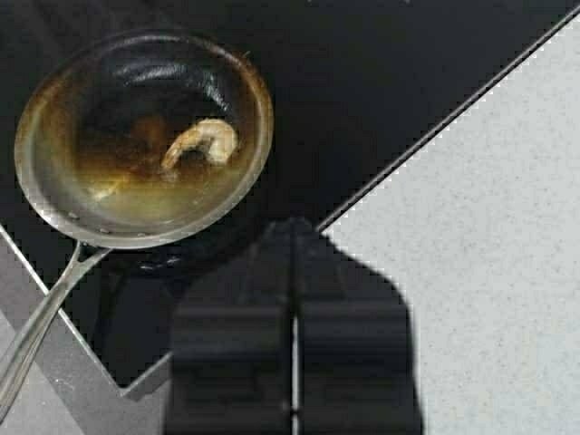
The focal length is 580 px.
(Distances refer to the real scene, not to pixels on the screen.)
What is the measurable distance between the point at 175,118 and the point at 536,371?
32.6 centimetres

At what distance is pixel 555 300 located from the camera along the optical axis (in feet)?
1.327

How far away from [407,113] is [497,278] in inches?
5.79

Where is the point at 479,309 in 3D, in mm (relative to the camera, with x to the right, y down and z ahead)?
(114, 74, 403)

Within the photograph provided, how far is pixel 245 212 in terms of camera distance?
43.1cm

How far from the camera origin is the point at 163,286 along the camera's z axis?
41.0 centimetres

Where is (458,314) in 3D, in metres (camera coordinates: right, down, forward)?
(0.099, 0.077, 0.401)

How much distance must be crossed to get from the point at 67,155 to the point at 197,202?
0.355 feet

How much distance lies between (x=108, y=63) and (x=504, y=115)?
0.315m

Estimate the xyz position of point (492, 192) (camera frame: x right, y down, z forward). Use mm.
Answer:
(134, -8, 438)

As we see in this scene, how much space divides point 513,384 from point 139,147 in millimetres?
325

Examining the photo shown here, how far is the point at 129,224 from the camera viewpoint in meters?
0.428

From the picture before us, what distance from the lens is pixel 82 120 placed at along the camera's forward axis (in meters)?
0.453

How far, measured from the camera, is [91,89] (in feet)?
1.479

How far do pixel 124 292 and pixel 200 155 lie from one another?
0.117m

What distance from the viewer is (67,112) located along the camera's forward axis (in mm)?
446

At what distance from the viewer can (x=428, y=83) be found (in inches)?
18.75

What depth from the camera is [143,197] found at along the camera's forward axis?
0.441 meters
